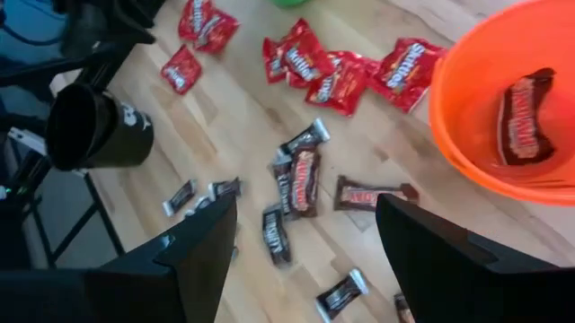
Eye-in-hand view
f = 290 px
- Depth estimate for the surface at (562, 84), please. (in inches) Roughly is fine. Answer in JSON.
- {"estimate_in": 11}
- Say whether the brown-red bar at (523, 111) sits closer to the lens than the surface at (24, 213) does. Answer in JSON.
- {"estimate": true}
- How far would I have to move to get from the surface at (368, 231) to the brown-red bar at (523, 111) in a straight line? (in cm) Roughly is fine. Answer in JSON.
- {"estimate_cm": 20}
